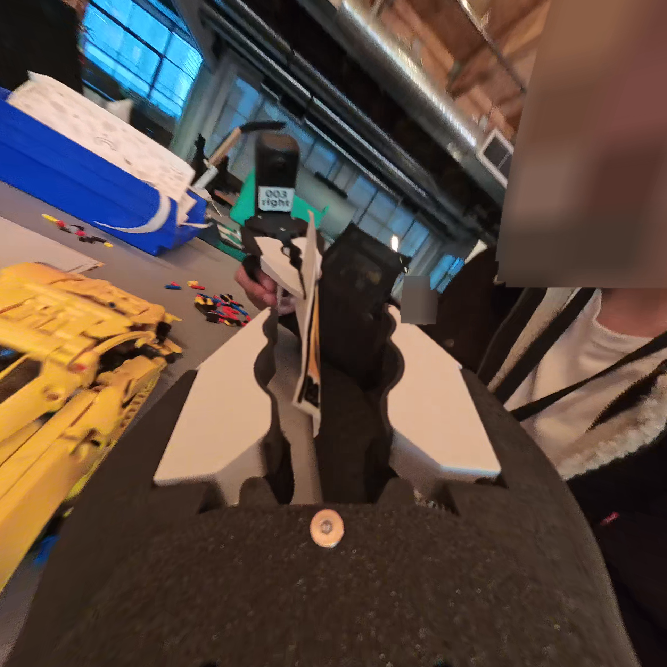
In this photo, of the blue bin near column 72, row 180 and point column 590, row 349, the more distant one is the blue bin near column 72, row 180.
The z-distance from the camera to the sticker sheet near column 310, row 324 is 0.17m.
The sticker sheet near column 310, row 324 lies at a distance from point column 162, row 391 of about 0.16m.
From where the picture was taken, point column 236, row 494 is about 0.07m away.
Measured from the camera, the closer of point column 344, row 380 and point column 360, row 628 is point column 360, row 628.
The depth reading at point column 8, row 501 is 0.10m.
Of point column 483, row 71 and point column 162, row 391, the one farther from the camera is point column 483, row 71.
